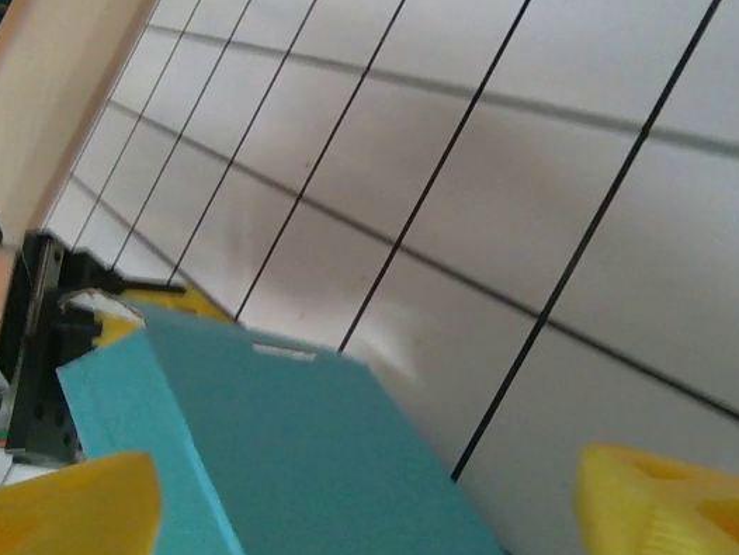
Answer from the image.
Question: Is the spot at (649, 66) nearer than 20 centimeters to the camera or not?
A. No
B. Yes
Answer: A.

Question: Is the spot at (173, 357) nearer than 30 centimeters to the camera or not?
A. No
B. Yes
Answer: B.

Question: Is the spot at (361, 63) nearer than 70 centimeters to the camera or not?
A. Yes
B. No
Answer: A.

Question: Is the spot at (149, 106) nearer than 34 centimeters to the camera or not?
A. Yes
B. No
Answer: B.

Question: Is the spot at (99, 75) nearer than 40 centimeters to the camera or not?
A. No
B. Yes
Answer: A.

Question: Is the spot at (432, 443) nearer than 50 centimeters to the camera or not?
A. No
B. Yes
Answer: B.

